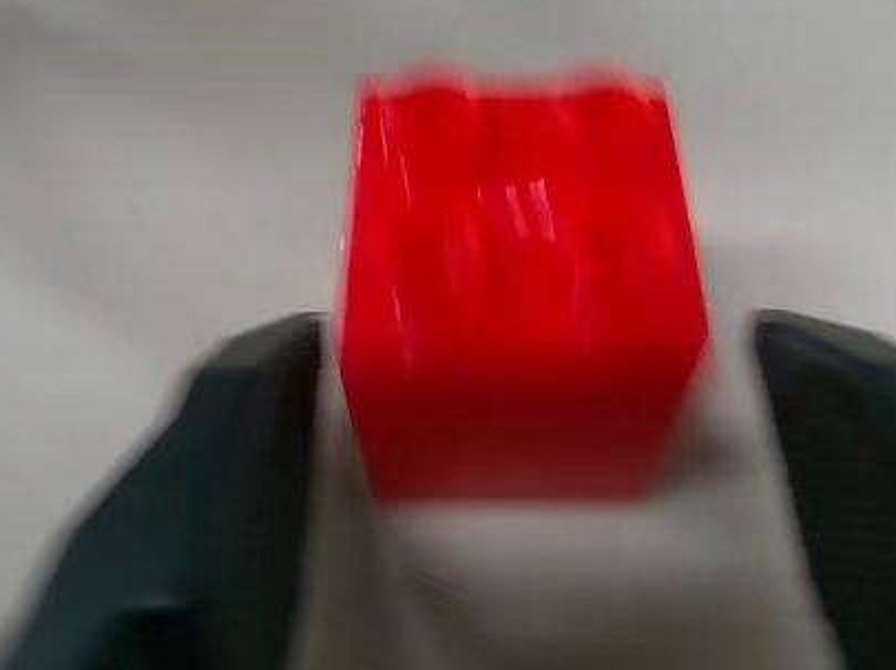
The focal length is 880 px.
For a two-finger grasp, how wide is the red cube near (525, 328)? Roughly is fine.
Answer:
Probably around 4 centimetres.
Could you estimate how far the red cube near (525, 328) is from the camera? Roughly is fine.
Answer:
Somewhere near 8 centimetres.
